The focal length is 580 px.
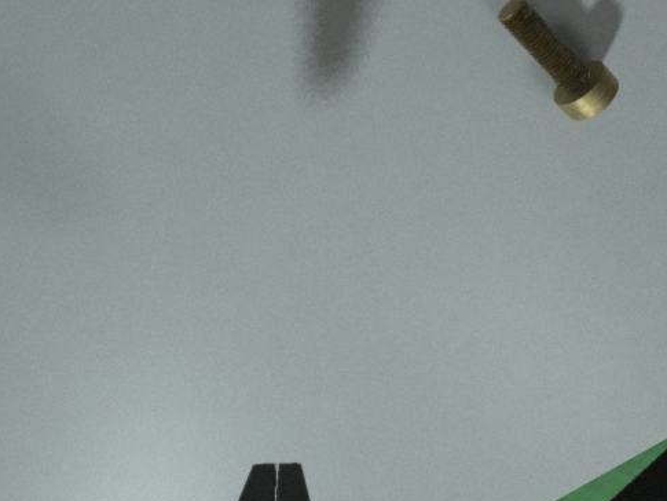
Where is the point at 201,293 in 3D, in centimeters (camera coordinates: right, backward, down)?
(-4.1, -18.0, 1.3)

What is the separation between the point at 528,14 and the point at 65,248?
142 millimetres

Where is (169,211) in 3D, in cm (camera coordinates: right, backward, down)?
(-4.7, -16.7, -1.1)

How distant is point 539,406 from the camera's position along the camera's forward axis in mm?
226

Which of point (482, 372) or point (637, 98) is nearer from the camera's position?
point (637, 98)

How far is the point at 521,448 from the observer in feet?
0.769

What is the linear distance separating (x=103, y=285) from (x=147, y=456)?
70 mm

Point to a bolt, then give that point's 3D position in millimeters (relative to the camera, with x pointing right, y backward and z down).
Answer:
[572, 77], at (64, -157, -46)

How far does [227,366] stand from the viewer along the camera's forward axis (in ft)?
0.636

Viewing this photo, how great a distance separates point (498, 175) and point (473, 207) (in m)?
0.012

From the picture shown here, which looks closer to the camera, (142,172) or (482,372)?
(142,172)

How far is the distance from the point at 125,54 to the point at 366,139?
68mm

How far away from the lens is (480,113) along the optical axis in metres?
0.169

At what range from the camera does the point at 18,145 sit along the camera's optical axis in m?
0.151

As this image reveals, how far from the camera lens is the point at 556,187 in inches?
7.26

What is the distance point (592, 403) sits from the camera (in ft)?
0.754

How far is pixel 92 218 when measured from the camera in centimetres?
16.4
